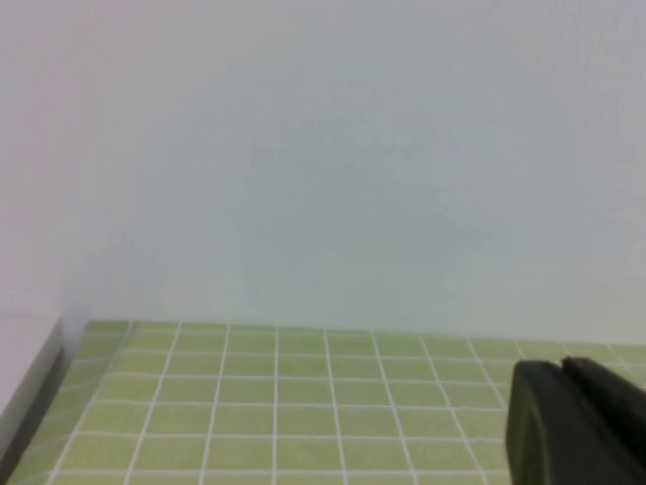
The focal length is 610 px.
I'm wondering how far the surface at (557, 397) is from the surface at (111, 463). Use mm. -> 452
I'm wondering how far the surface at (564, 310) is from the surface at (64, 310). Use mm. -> 534
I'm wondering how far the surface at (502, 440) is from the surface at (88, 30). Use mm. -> 499
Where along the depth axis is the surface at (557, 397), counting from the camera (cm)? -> 9.6
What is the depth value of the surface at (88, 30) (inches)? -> 21.4
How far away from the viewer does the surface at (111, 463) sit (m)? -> 0.476
